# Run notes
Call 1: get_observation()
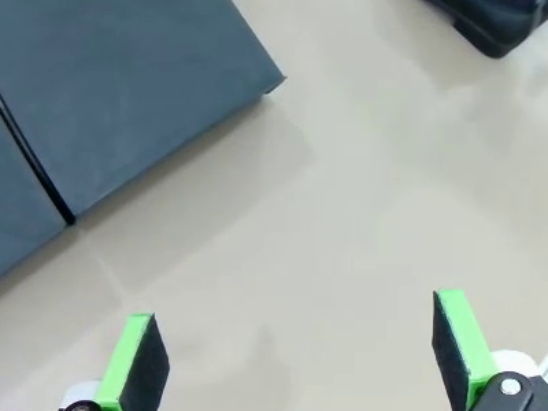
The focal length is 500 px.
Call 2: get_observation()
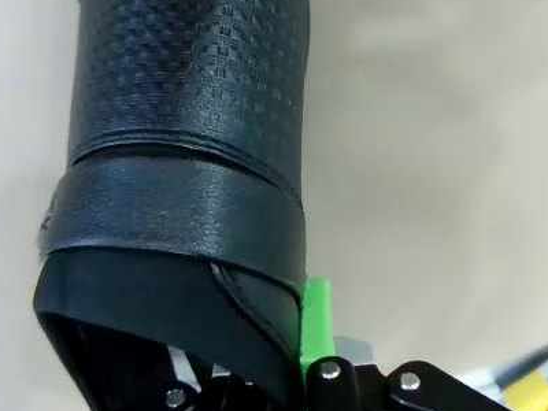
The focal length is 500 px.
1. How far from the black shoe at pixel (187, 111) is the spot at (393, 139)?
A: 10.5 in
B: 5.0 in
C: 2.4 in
B
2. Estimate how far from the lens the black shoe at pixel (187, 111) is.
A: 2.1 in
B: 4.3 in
B
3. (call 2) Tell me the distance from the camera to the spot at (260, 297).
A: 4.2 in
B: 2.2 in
A
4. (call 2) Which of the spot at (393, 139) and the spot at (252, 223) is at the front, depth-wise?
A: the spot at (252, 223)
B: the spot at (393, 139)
A
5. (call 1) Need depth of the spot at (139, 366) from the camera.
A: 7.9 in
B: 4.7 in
B
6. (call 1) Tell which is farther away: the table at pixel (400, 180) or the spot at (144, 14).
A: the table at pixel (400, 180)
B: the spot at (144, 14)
A
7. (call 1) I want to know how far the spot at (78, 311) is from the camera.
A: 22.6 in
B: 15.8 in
B
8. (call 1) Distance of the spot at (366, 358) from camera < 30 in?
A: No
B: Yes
B
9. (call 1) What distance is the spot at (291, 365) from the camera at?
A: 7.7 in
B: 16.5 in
B
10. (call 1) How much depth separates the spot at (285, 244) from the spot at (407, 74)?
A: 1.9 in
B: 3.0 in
B
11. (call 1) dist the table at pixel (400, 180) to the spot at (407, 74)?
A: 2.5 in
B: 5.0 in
B
